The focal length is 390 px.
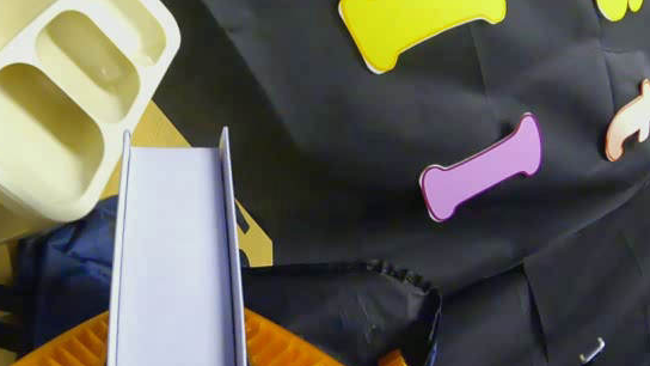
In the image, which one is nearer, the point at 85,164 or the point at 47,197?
the point at 47,197

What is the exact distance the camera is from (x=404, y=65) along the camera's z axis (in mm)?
581

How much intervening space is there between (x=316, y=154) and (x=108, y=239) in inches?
17.07

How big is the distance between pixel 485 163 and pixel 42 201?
733 mm

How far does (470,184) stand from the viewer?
2.391 ft

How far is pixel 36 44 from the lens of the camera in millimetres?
159

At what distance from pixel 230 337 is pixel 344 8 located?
0.525 meters

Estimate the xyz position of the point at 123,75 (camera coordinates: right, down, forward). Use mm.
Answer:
(-139, -88, 231)

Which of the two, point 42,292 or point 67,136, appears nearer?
point 67,136

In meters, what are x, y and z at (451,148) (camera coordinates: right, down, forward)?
(0.247, -0.066, 0.697)

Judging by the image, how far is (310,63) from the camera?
0.550 meters

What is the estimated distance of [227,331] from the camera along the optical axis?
0.334 ft

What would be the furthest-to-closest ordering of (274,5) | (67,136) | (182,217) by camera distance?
(274,5) → (67,136) → (182,217)

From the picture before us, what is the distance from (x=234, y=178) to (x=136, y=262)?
604 millimetres

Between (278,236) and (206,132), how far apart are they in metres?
0.335

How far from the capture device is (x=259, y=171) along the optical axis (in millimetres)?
692

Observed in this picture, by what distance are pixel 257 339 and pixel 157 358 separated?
3.7 centimetres

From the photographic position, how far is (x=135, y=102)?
0.224 m

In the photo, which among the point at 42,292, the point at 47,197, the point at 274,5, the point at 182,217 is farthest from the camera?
the point at 274,5

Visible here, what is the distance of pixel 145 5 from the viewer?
0.826 feet

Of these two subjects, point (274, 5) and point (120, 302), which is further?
point (274, 5)

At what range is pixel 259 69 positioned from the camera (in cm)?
53.7

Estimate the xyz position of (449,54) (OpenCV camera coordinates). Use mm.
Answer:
(225, -225, 578)
